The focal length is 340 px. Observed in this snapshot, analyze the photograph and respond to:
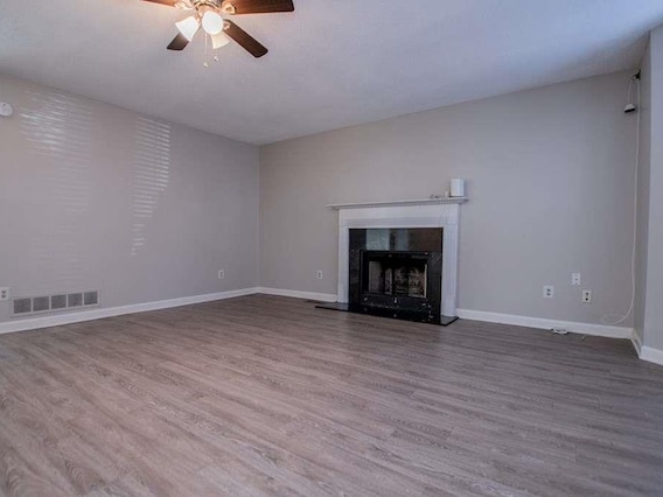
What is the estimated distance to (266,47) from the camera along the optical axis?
8.84ft

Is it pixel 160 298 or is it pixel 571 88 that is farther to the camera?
pixel 160 298

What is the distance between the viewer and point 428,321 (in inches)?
143

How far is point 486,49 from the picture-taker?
272cm

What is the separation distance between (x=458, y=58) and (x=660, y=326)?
99.5 inches

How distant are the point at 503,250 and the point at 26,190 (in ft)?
15.7

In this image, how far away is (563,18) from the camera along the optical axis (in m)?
2.33

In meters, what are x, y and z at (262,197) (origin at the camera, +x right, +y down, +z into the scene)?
(-1.14, -0.84, 5.66)

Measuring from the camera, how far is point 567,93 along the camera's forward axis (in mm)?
3272

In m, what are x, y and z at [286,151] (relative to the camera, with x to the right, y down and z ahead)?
(-0.70, -1.53, 5.37)

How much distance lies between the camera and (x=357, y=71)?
3.09 metres

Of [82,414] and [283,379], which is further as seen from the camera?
[283,379]

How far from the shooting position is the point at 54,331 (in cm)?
324

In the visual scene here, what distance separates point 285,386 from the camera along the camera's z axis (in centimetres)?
204

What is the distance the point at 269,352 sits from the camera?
266 centimetres

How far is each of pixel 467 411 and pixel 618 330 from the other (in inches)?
90.0

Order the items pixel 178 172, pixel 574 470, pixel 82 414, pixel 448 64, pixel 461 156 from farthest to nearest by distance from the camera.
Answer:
pixel 178 172, pixel 461 156, pixel 448 64, pixel 82 414, pixel 574 470

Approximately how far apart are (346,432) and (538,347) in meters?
2.06

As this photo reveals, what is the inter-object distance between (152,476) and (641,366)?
300cm

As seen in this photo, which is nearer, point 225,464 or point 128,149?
point 225,464

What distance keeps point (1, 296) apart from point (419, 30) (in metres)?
4.26

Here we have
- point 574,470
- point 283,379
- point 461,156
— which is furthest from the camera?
point 461,156

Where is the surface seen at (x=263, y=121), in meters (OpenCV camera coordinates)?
(-0.88, -1.64, 4.46)
